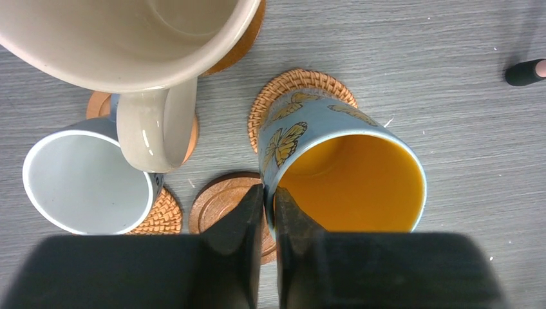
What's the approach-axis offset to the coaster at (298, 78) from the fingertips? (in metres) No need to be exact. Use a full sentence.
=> In the gripper's forward direction, the gap from the tips to the coaster at (298, 78) measures 0.11 metres.
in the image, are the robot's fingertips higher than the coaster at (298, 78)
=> No.
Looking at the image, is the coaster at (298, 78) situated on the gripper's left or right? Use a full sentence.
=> To bring the tool in line with the coaster at (298, 78), nudge it right.
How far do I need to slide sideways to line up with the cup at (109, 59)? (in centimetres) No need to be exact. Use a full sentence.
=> The side-to-side move that centers the gripper on the cup at (109, 59) is 5 centimetres left.
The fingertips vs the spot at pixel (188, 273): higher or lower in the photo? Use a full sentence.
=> In the photo, the fingertips appear higher than the spot at pixel (188, 273).
